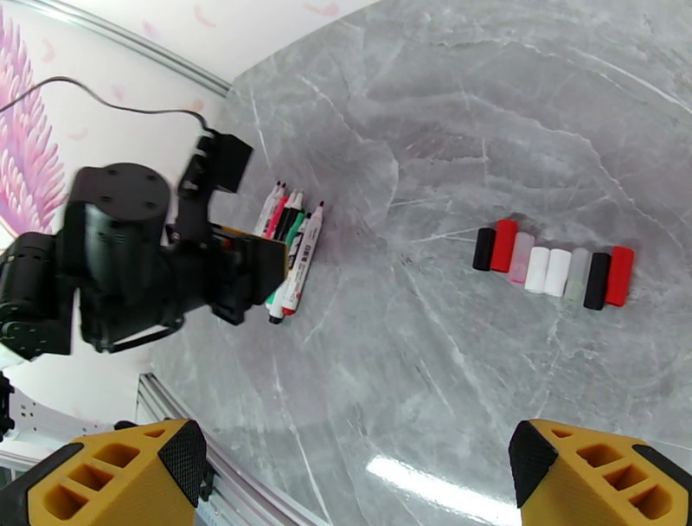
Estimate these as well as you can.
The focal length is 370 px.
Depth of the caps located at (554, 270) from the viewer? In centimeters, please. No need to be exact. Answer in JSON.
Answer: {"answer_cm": 23}
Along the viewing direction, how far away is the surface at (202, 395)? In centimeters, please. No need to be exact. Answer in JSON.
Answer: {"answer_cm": 50}
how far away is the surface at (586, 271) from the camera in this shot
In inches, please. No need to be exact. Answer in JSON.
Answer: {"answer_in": 8}
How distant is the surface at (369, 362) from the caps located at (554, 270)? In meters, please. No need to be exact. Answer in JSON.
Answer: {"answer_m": 0.18}
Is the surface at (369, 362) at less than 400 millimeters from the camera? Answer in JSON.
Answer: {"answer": true}
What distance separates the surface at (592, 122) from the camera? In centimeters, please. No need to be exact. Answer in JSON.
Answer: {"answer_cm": 23}
